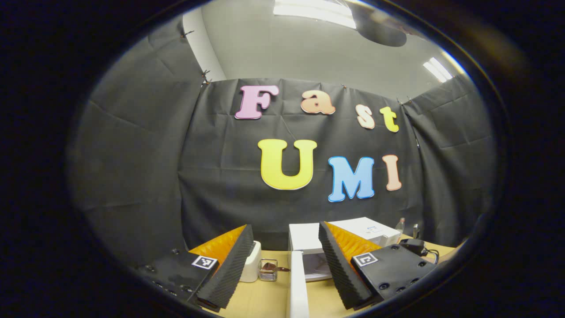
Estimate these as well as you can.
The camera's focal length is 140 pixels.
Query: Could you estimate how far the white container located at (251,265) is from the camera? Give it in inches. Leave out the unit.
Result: 15.1
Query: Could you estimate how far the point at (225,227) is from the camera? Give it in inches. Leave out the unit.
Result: 28.5
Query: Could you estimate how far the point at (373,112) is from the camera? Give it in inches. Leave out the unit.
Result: 39.4
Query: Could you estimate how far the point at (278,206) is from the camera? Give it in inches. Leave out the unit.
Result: 30.6
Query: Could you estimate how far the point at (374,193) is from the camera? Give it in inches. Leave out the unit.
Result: 33.0
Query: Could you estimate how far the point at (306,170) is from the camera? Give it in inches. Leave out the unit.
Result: 33.0
